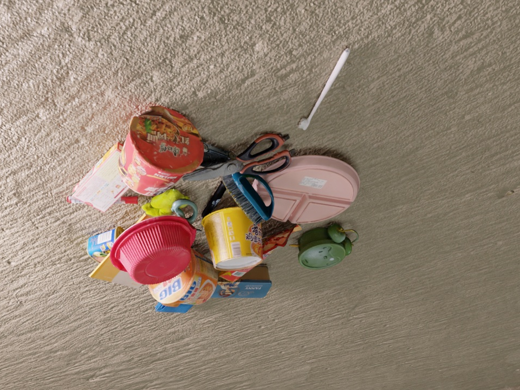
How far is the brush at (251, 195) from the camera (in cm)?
100.8
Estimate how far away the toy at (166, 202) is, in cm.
106.1
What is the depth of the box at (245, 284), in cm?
131.7
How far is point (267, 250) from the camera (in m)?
1.151
